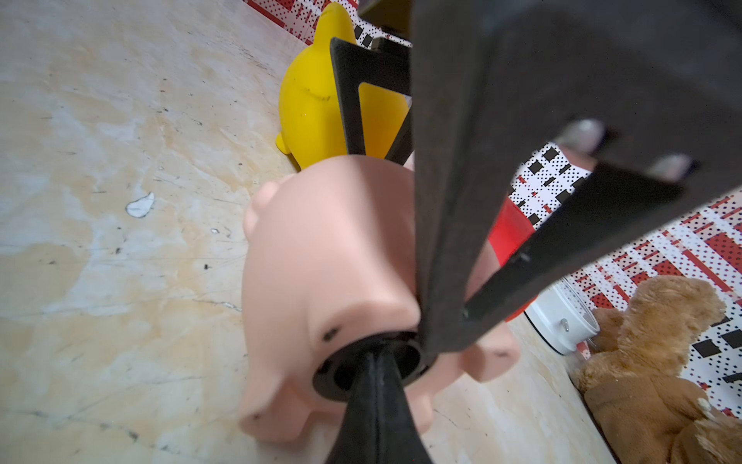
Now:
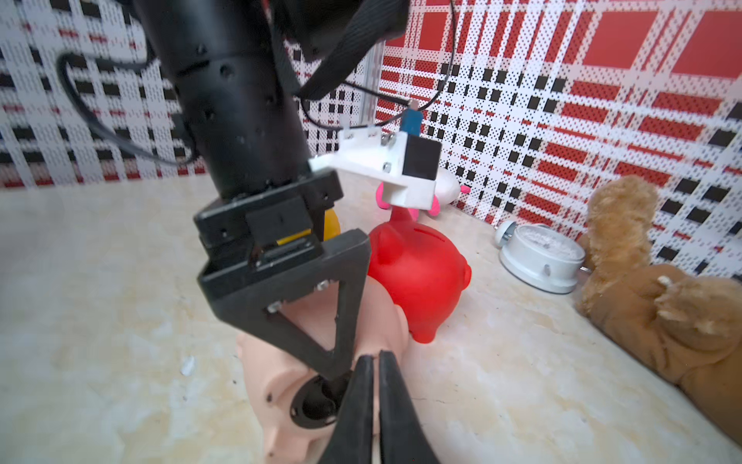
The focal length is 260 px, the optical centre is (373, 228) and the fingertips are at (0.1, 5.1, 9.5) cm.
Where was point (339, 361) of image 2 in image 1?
[464, 338]
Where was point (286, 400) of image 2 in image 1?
[337, 345]
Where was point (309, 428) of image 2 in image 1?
[321, 396]
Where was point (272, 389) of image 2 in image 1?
[345, 322]
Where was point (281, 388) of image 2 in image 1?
[361, 326]
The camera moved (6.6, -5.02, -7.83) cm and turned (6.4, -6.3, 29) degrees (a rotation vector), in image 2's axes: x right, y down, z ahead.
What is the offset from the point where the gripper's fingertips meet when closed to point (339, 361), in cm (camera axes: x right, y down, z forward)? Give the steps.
Match in image 1: (464, 338)
Lens distortion: small
With the camera's turn undone = (464, 338) rotated by (-6.4, 6.3, -29) degrees = (557, 307)
Disparity in x = 557 - 339 = 218 px
Pixels from centre = 557 - 373 = 184 px
Depth = (focal length * move right - pixels from centre * move ahead) / disparity = (260 * 6.6 - 184 * (-7.83)) / 218 = (1716 - (-1440.72)) / 218 = 3156.72 / 218 = 14.5 cm
Right of the camera ≈ -1.9 cm
Down from the camera ≈ 6.9 cm
From the fingertips = (right, down, depth) - fingertips = (-1.9, 6.9, 14.5) - (0.1, 5.1, 9.5) = (-2.0, 1.8, 5.0) cm
Between the fingers? no
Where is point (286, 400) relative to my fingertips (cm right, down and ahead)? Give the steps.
Match in image 1: (337, 345)
Lens distortion: small
With the camera's turn undone = (337, 345) rotated by (-6.4, 6.3, -29) degrees = (436, 377)
Disparity in x = 436 - 286 = 150 px
Pixels from centre = 436 - 373 = 63 px
Depth = (focal length * move right - pixels from centre * move ahead) / disparity = (260 * 6.6 - 63 * (-7.83)) / 150 = (1716 - (-493.29)) / 150 = 2209.29 / 150 = 14.7 cm
Right of the camera ≈ -4.9 cm
Down from the camera ≈ 9.1 cm
From the fingertips = (right, down, depth) - fingertips = (-4.9, 9.1, 14.7) - (0.1, 5.1, 9.5) = (-5.0, 4.0, 5.2) cm
Between the fingers? no
